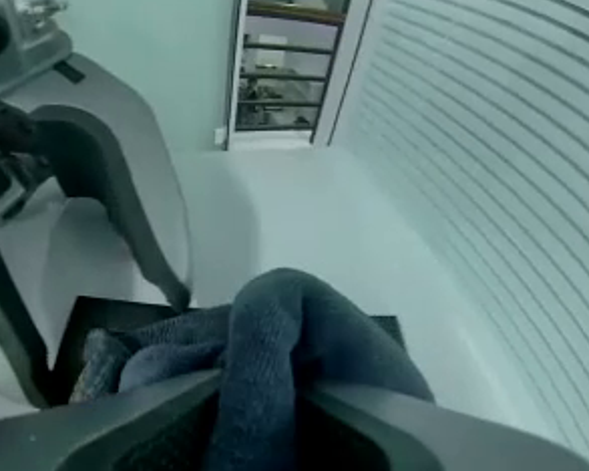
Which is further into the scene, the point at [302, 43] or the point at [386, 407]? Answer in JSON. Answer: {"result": "point at [302, 43]"}
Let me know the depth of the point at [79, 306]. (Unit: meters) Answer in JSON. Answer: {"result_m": 0.114}
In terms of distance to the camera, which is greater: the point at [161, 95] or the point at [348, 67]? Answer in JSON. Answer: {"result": "point at [161, 95]"}
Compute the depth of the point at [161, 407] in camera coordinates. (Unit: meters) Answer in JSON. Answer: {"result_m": 0.070}
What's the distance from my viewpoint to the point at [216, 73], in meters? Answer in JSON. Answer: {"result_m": 1.094}
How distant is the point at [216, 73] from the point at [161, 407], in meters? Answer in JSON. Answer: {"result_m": 1.272}
